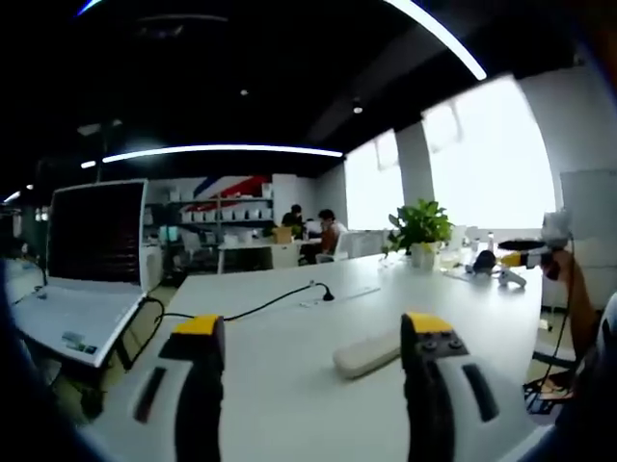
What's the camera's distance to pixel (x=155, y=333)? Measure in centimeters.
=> 31.9 cm
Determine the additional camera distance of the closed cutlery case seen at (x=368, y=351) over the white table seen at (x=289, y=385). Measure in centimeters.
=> 4.5 cm
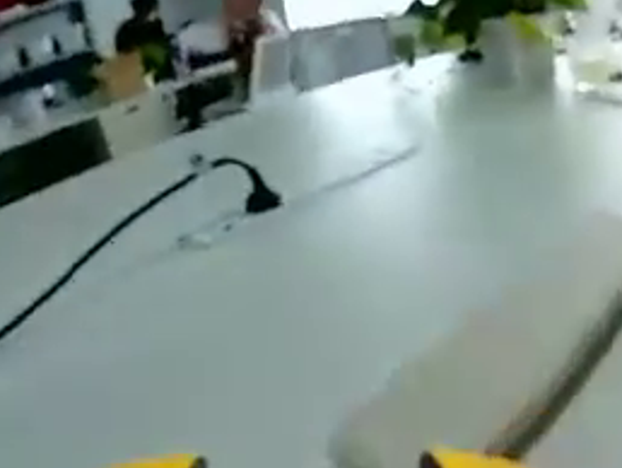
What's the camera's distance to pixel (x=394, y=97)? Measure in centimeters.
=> 93.0 cm
